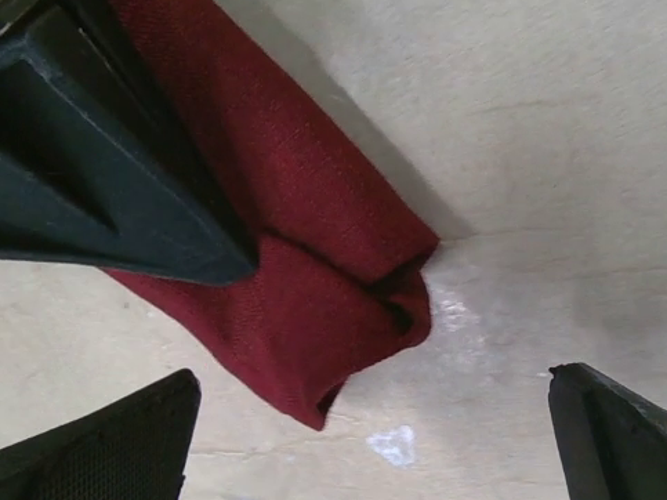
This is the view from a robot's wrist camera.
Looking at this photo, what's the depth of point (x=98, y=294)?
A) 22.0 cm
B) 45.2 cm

A

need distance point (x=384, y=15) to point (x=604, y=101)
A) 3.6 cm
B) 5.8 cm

B

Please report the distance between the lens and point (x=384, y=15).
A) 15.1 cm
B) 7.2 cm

A

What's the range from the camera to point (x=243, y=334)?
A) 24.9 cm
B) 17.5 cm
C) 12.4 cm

B

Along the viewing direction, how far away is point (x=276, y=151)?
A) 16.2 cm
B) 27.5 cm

A

